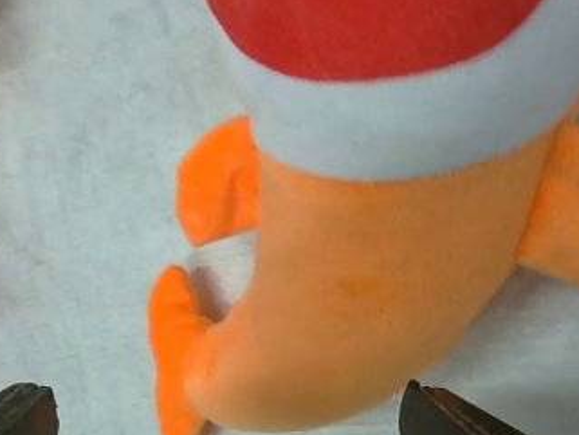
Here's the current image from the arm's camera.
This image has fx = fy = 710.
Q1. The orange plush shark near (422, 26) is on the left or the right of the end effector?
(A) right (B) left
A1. (A)

